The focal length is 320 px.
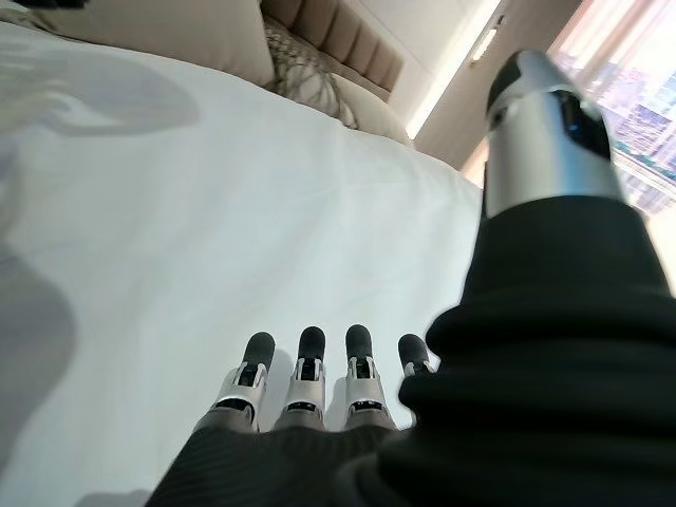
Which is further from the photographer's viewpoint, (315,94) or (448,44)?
(448,44)

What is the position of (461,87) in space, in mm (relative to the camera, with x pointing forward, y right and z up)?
(2369, 946, 1219)

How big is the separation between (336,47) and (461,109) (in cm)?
141.1

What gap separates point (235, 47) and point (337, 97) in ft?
1.237

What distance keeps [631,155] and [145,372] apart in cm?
275.8

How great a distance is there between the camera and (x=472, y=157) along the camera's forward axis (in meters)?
2.598

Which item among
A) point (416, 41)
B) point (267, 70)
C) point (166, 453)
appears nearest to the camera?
point (166, 453)

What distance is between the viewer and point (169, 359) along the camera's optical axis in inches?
6.08

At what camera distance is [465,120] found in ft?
8.111

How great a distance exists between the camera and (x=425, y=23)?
1.906 m

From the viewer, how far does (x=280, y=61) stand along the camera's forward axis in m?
0.980

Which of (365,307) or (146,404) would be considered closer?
(146,404)

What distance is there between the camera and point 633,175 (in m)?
2.014

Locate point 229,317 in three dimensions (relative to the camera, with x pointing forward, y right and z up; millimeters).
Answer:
(173, -53, -33)

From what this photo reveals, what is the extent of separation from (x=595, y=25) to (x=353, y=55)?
169.1 centimetres

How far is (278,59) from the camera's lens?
978 mm

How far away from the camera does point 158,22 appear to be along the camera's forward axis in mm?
689

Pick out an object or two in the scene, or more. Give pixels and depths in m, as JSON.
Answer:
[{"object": "duvet", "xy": [158, 211], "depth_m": 0.217}, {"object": "pillow", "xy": [180, 32], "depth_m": 0.726}, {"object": "padded headboard", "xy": [338, 42], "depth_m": 1.410}]
